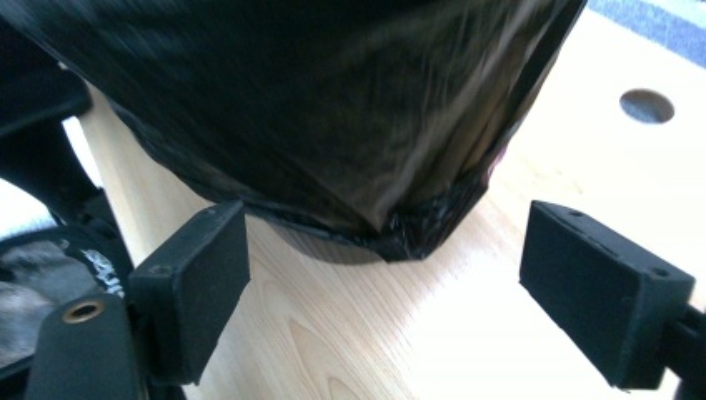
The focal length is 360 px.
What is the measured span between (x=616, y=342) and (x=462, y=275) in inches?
9.81

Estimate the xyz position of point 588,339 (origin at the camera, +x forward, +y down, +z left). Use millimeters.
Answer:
(76, 29, -50)

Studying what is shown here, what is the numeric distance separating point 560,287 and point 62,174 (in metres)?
0.632

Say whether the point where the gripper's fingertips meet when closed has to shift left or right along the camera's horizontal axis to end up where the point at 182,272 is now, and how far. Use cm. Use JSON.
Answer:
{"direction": "left", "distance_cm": 4.0}

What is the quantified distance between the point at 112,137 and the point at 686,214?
60.4 centimetres

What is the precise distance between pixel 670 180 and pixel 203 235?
415mm

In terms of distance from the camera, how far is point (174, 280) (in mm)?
64

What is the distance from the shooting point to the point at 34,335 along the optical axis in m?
0.301

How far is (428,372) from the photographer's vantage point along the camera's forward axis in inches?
11.03

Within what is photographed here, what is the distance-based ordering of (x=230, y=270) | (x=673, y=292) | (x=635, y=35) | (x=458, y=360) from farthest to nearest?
(x=635, y=35) → (x=458, y=360) → (x=230, y=270) → (x=673, y=292)

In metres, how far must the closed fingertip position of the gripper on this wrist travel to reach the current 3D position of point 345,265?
0.220

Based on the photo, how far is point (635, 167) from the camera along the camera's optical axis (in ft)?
1.127

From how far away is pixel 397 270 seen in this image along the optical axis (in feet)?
1.046

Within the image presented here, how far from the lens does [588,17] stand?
1.465ft

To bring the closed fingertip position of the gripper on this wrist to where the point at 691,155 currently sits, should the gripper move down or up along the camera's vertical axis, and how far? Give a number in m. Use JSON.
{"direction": "up", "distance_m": 0.048}

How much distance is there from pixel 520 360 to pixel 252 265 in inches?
9.35

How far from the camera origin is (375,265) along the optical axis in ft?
1.059

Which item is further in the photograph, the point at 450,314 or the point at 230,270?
the point at 450,314

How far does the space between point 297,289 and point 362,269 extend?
60 mm

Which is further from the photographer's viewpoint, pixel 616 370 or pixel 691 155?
pixel 691 155

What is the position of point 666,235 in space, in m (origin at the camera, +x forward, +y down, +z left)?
(0.310, 0.031, -0.271)

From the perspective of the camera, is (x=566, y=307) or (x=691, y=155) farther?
(x=691, y=155)

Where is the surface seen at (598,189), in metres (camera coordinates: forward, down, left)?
(0.337, -0.010, -0.231)

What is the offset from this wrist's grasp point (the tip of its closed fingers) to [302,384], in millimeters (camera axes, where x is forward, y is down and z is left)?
(169, 138, 48)

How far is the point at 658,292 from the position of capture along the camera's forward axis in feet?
0.207

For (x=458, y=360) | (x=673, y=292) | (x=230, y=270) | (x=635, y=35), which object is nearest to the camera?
(x=673, y=292)

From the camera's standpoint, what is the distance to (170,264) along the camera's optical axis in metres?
0.067
